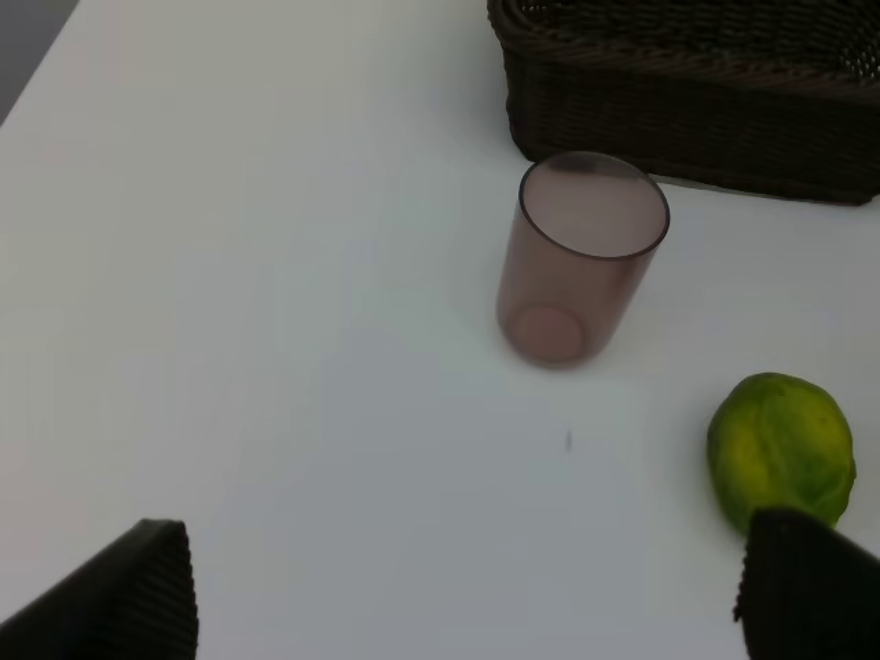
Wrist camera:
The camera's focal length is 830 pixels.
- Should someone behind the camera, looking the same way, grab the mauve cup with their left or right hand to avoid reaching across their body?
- right
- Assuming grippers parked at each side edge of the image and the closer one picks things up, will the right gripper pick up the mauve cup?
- yes
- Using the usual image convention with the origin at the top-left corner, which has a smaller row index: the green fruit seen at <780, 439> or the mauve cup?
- the mauve cup
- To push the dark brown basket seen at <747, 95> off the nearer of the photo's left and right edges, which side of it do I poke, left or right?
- left
